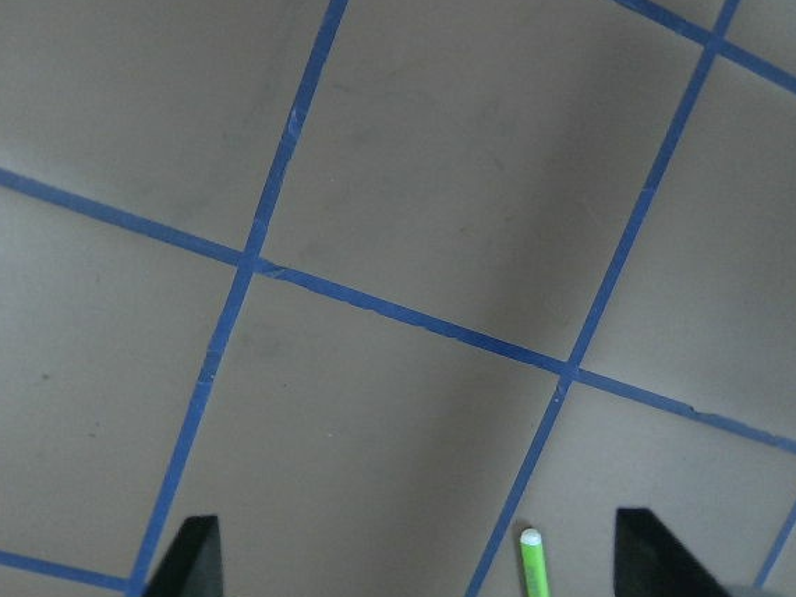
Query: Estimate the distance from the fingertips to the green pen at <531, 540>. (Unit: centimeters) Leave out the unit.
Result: 35.3
